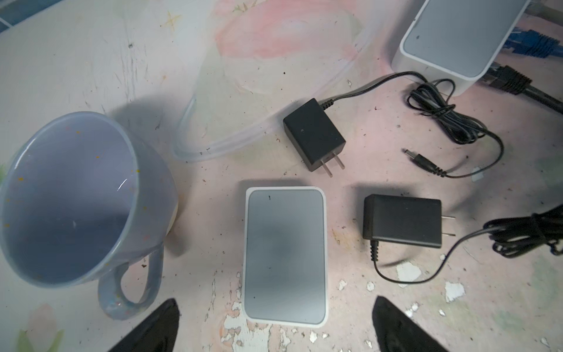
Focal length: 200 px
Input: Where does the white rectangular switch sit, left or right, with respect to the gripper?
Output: Hmm, right.
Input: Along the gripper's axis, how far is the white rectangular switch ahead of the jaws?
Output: Still 6.9cm.
